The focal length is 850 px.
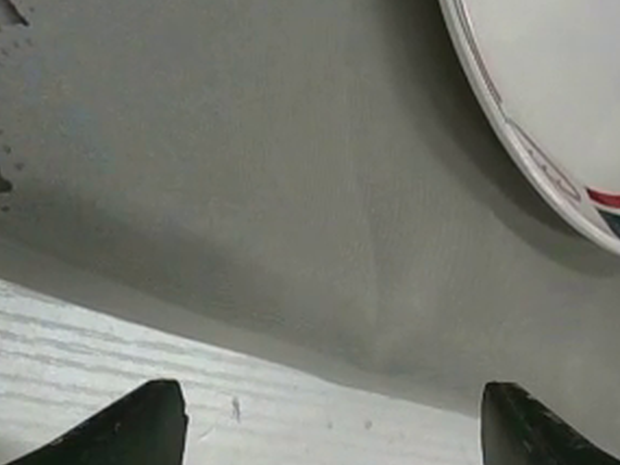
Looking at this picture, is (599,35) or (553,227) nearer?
(553,227)

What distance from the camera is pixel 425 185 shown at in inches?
9.81

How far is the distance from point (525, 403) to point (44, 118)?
0.106m

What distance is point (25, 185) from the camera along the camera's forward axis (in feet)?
0.536

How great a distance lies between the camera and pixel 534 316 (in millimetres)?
268

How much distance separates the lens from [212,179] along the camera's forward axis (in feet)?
0.650

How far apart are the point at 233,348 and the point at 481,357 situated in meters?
0.077

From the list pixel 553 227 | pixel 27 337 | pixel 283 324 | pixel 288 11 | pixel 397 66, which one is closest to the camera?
pixel 27 337

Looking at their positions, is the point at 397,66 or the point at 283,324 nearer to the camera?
the point at 283,324

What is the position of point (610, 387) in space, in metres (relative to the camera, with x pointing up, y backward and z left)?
(-0.055, -0.290, -0.106)

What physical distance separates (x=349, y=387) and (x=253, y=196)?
64mm

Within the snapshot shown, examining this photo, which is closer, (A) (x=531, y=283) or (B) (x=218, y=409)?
(B) (x=218, y=409)

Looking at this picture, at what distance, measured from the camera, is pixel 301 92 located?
0.743 ft

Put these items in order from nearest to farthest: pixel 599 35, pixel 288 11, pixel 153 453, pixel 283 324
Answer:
pixel 153 453 → pixel 283 324 → pixel 288 11 → pixel 599 35

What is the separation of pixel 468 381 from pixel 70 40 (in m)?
0.141

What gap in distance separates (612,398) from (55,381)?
0.195 m

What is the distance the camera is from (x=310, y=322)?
8.24 inches

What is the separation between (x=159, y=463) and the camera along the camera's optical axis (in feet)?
0.431

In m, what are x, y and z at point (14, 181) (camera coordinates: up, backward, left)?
(0.009, -0.162, 0.054)

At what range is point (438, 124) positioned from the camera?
260 mm

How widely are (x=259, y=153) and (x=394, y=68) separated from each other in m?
0.064

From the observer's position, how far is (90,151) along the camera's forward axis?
177mm

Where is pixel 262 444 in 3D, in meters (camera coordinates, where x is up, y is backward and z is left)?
(-0.054, -0.213, 0.012)
